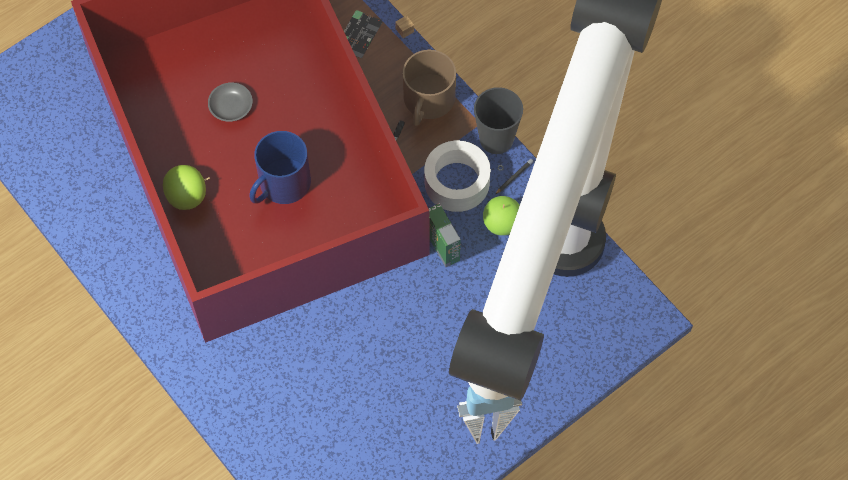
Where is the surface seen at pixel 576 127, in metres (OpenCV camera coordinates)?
(0.211, -0.156, 2.454)

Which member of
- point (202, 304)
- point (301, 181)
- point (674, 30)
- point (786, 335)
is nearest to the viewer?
point (202, 304)

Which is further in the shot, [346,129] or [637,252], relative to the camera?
[637,252]

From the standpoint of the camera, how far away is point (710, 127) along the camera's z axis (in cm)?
404.3

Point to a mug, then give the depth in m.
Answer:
(281, 168), 3.026 m

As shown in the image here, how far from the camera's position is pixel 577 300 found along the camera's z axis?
2926 millimetres

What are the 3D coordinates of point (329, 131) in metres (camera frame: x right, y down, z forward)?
(-0.163, -0.188, 3.061)

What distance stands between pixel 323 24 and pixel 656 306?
2.448 feet

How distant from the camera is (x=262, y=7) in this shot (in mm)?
3169

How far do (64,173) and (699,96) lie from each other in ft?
5.395

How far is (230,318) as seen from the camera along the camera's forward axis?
2.856 m

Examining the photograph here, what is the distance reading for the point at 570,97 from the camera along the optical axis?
8.082ft

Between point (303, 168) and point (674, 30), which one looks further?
point (674, 30)

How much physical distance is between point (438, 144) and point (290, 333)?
1.402ft

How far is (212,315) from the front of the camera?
2.818 m

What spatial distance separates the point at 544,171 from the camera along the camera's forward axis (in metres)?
2.458

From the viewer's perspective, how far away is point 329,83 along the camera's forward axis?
3101 millimetres

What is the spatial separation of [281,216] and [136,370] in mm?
947
